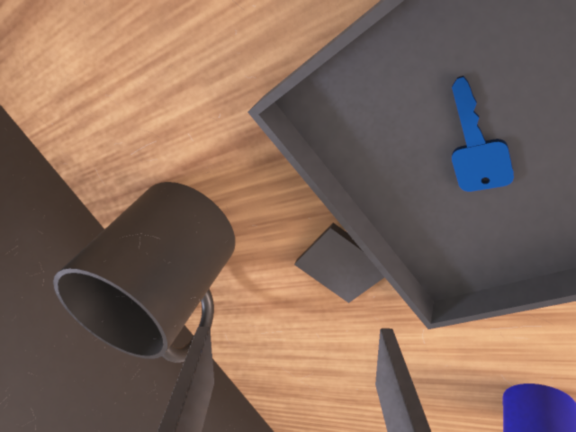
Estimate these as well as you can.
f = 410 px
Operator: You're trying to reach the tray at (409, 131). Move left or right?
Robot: The tray at (409, 131)? right.
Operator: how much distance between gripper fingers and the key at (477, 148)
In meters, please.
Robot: Looks like 0.129 m.
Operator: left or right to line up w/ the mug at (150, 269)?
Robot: Left, I think.
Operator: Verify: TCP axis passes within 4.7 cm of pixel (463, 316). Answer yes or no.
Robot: no
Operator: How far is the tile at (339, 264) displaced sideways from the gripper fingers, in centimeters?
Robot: Around 3.0 cm to the right.
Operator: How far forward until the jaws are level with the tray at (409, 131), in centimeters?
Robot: 9.0 cm ahead.
